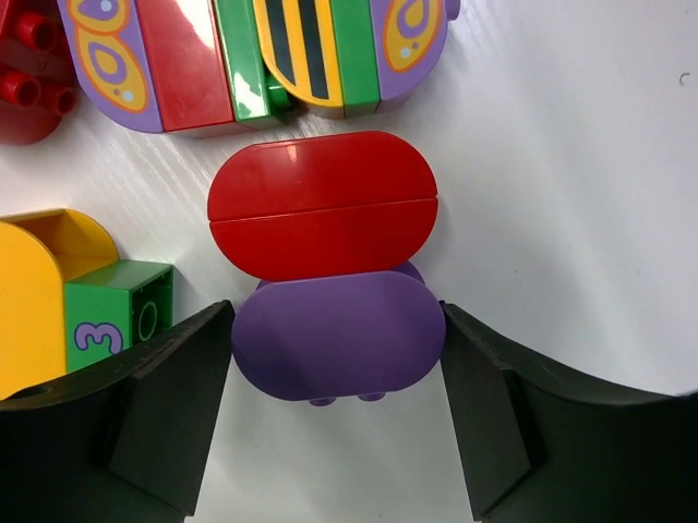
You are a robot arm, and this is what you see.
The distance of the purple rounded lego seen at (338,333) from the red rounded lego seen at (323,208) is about 3.5 centimetres.
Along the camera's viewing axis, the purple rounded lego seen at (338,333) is 11.8 centimetres out.
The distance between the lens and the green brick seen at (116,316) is 12.4 centimetres.
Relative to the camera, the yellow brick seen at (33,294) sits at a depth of 12.2 centimetres.
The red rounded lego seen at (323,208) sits 11.2 centimetres from the camera.
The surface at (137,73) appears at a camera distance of 10.7 centimetres.
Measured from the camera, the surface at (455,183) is 14.5 centimetres away.
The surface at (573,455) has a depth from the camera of 6.0 centimetres.
